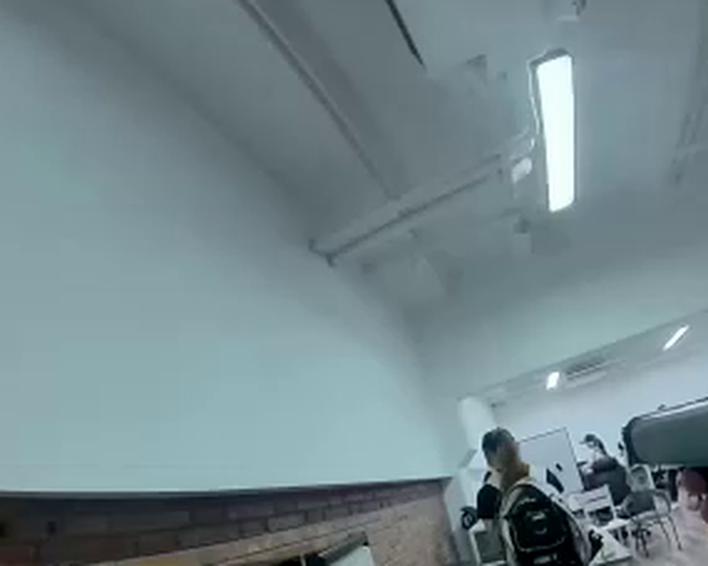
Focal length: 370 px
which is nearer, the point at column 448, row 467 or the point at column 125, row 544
The point at column 125, row 544
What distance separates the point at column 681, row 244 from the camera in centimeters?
291 centimetres
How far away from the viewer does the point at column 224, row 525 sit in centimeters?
91 centimetres
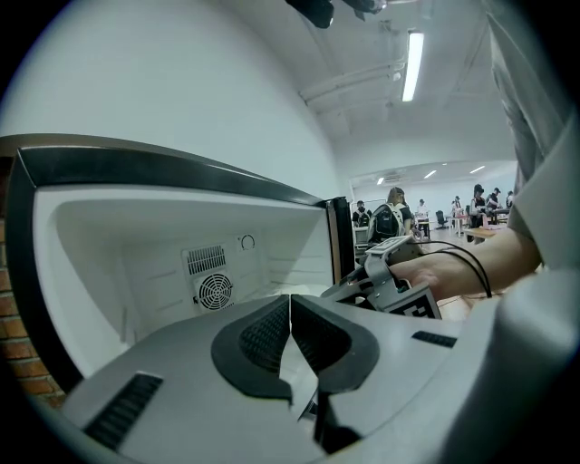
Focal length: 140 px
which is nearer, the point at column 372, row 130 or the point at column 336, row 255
The point at column 336, row 255
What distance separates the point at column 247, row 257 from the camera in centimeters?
36 centimetres
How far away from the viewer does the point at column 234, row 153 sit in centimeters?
45 centimetres
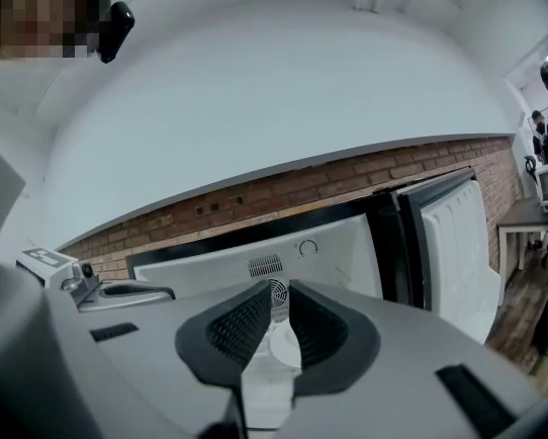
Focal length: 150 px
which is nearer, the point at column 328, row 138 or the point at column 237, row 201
The point at column 328, row 138
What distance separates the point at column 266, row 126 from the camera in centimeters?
50 centimetres
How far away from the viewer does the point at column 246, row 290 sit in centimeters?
9 centimetres
